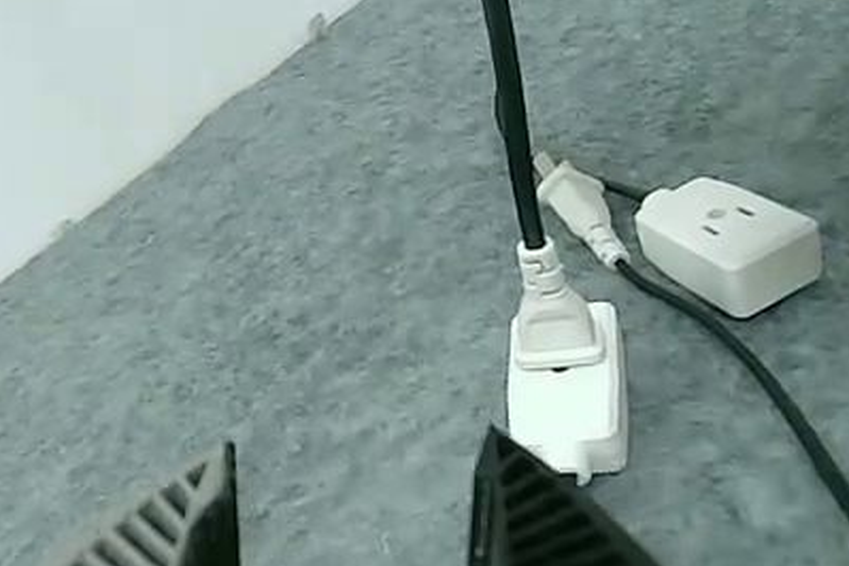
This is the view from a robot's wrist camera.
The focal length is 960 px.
**Question:** Compute the real length of the white plug at column 737, row 247. Answer in a sentence.
**Answer:** I make the white plug at column 737, row 247 about 5.4 cm.

**Question:** How wide is the white plug at column 737, row 247 where the fingers would close on it? Answer in a sentence.
**Answer:** I'd put it at 3.5 cm.

**Question:** Need depth of the white plug at column 737, row 247 from the camera. Tell me briefly.
**Answer:** Estimated at 26.7 cm.

